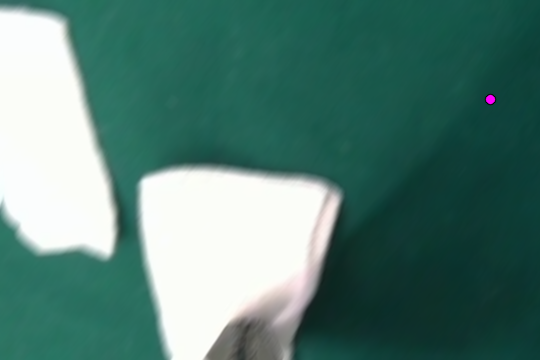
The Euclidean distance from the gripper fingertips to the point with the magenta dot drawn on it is 8 cm.
